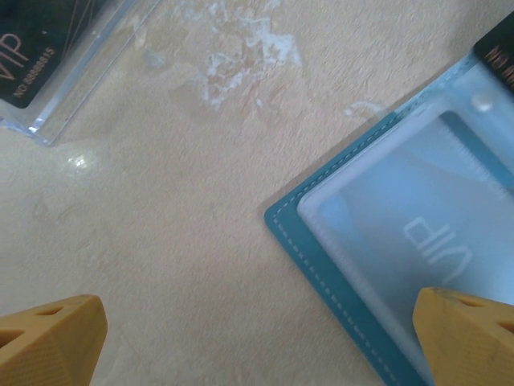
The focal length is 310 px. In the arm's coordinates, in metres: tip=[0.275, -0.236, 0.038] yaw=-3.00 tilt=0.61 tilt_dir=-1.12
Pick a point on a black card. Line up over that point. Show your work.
Black card: pixel (493, 50)
Going straight down, the gripper lands at: (268, 291)
Gap right in the image ≈ 0.075 m
Gap up in the image ≈ 0.080 m
Image right, in the arm's axes = (cos(yaw), sin(yaw)) = (cos(-3.00), sin(-3.00)) = (-0.990, -0.141)
Image up, in the arm's axes = (-sin(yaw), cos(yaw)) = (0.141, -0.990)
Move = gap right · image right + gap up · image up = 0.075 · (-0.990, -0.141) + 0.080 · (0.141, -0.990) = (-0.063, -0.090) m
New position = tip + move = (0.275, -0.236) + (-0.063, -0.090) = (0.212, -0.326) m
Distance to move = √((-0.063)² + (-0.090)²) = 0.110 m
Lined up before moving (within 0.02 m)? 0.110 ≥ 0.02, so no
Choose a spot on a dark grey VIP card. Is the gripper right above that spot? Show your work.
Dark grey VIP card: pixel (40, 30)
Going straight down, the gripper lands at: (268, 291)
Gap right in the image ≈ -0.086 m
Gap up in the image ≈ 0.099 m
Image right, in the arm's axes = (cos(yaw), sin(yaw)) = (cos(-3.00), sin(-3.00)) = (-0.990, -0.141)
Image up, in the arm's axes = (-sin(yaw), cos(yaw)) = (0.141, -0.990)
Move = gap right · image right + gap up · image up = -0.086 · (-0.990, -0.141) + 0.099 · (0.141, -0.990) = (0.099, -0.086) m
New position = tip + move = (0.275, -0.236) + (0.099, -0.086) = (0.374, -0.322) m
Distance to move = √(0.099² + (-0.086)²) = 0.131 m
Lined up (within 0.02 m)? 0.131 ≥ 0.02, so no
